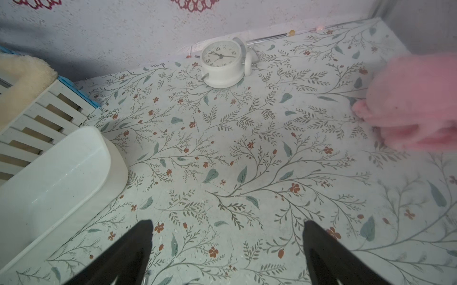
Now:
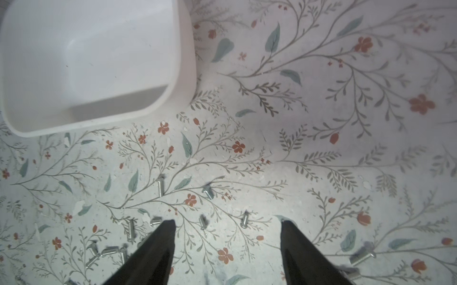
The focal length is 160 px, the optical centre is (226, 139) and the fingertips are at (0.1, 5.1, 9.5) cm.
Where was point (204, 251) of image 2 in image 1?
out of view
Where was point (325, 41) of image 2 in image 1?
[273, 181]
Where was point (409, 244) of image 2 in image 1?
out of view
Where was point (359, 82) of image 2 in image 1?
[294, 212]
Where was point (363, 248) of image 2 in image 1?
out of view
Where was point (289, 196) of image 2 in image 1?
out of view
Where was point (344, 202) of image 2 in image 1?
out of view
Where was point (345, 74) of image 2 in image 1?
[285, 205]
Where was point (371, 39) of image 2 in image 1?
[299, 185]
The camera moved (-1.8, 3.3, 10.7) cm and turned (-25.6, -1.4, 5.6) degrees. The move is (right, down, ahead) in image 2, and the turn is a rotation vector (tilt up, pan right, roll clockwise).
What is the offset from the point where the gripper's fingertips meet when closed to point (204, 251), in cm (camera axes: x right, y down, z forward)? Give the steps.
Same point in image 1: out of view, so can't triangulate
Depth by eye ~ 20.0 cm
Right of the camera ~ -2.7 cm
Down from the camera ~ 13.1 cm
Offset = (right, down, depth) - fingertips = (-2.7, 13.1, 20.0) - (0.1, 5.1, 9.5) = (-2.8, 8.0, 10.5) cm
Would the fingertips close on that exact spot? no
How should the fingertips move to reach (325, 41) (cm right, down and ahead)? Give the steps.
Same point in image 1: (273, 181)
Lens distortion: small, but non-square pixels can throw off triangulation
Depth by eye ~ 17.3 cm
Right of the camera ~ 10.8 cm
Down from the camera ~ -10.0 cm
Offset = (right, down, depth) - fingertips = (10.8, -10.0, 17.3) - (0.1, 5.1, 9.5) = (10.7, -15.1, 7.8) cm
Would the fingertips close on that exact spot? no
